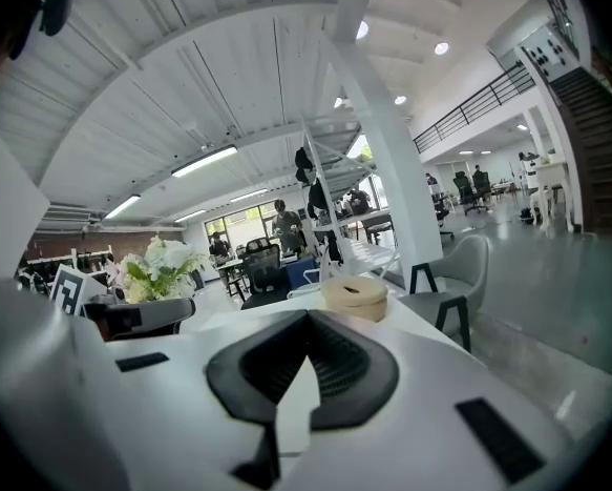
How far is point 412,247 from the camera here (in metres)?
0.946

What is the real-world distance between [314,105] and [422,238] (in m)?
2.446

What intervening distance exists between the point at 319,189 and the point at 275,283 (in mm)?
1310

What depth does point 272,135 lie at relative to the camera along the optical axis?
7.369 feet

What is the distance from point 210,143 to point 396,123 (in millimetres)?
2303

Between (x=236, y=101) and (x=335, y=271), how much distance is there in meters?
2.430

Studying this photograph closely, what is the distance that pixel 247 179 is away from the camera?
12.774 feet

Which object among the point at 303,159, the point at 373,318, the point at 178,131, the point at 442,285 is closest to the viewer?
the point at 373,318

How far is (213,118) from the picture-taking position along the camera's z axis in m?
1.585

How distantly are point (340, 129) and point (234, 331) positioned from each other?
163.6 cm

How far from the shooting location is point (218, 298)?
12.122 feet

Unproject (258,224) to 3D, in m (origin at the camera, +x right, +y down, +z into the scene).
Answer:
(-1.433, -0.627, 4.618)

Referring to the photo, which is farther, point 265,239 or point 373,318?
point 265,239

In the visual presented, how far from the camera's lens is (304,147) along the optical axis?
1349 mm

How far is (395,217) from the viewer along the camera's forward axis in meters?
1.025

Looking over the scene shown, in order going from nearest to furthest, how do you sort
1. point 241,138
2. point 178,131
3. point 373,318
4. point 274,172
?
point 373,318 < point 178,131 < point 241,138 < point 274,172

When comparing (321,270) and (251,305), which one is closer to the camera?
(321,270)

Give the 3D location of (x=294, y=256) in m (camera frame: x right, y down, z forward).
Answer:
(-0.161, 0.148, 2.197)

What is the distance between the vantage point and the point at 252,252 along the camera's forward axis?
197.7 cm

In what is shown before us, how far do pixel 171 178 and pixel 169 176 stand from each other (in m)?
0.368

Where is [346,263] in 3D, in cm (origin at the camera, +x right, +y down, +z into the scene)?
(30.8, 13.6, 116.0)

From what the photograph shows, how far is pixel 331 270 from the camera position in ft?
5.397

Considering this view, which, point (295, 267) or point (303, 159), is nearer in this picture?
point (303, 159)
